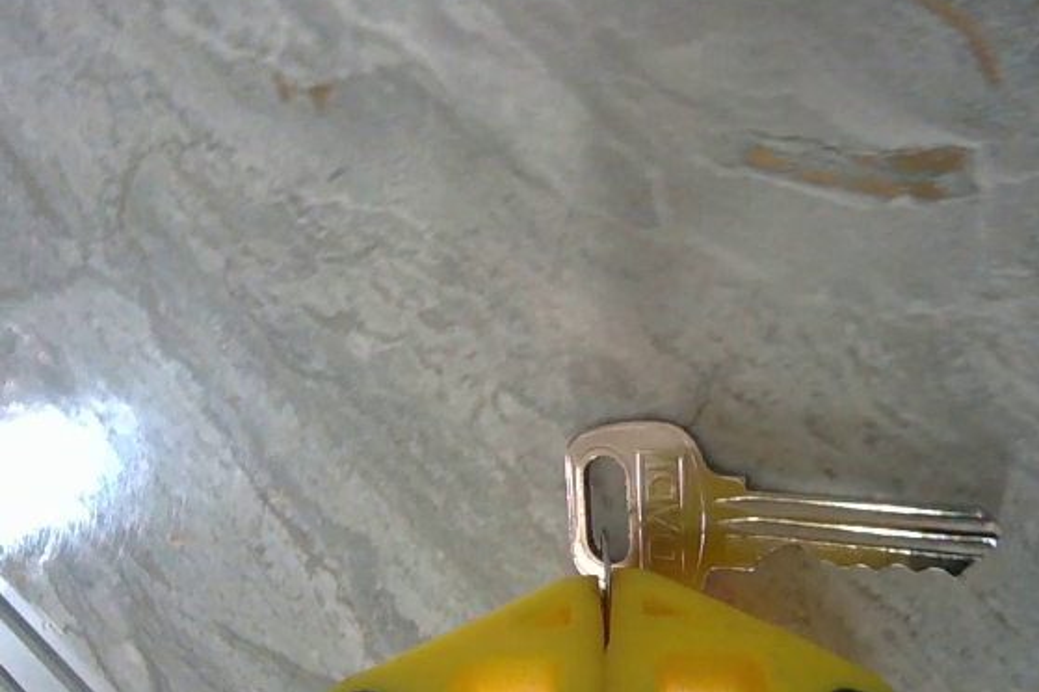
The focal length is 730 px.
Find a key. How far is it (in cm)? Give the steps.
Position in the image: (696, 521)
Opposite edges: (567, 491), (994, 545)
Apparent size = √((994 − 567)² + (545 − 491)²) = 430 px
Real size ≈ 5.4 cm
Distance from the camera = focal length × real size ÷ apparent size = 730 × 5.4 ÷ 430 = 9.2 cm
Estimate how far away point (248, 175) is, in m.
0.12
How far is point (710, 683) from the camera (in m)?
0.07
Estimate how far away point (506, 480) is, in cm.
11.0
